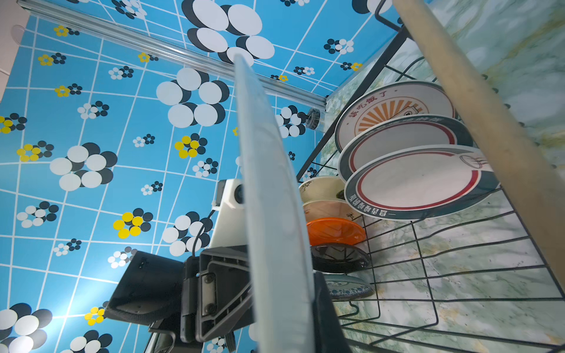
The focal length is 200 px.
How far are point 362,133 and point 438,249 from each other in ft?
0.71

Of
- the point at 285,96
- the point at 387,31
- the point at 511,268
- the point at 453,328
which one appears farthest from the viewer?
the point at 285,96

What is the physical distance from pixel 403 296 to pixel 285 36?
65.3 cm

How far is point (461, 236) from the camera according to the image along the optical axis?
0.28 m

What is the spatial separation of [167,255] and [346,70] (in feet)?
2.70

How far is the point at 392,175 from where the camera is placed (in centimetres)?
26.5

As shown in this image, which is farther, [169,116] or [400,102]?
[169,116]

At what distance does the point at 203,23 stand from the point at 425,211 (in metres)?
0.70

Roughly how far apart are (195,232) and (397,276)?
2.006 feet

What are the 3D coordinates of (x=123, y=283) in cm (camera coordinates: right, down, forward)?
(-17.7, 10.6, 19.9)

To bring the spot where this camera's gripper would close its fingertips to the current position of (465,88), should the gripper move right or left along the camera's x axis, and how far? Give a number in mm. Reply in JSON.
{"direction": "right", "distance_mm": 102}

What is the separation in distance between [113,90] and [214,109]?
29.3 cm

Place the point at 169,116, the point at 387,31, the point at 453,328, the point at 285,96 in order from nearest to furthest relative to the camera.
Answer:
the point at 453,328
the point at 387,31
the point at 169,116
the point at 285,96

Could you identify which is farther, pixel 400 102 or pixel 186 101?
pixel 186 101

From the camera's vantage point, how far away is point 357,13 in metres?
0.47

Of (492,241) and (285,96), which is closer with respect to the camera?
(492,241)

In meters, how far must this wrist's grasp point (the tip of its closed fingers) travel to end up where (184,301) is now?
0.15

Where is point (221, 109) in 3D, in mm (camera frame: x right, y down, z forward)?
(-282, -216, 725)

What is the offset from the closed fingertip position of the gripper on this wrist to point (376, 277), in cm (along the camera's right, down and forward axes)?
(16.5, 15.9, 32.4)

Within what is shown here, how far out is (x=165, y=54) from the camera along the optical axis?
0.66m

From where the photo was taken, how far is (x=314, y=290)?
82mm

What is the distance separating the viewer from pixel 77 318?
0.56m

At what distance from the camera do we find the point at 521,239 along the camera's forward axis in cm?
22.6

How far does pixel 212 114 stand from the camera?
712 mm

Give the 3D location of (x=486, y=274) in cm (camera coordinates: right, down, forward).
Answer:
(23.8, 12.2, 25.0)

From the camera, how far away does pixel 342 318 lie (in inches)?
19.51

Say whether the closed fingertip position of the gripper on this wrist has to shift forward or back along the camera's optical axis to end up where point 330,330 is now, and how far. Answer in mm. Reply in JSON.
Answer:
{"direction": "back", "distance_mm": 31}
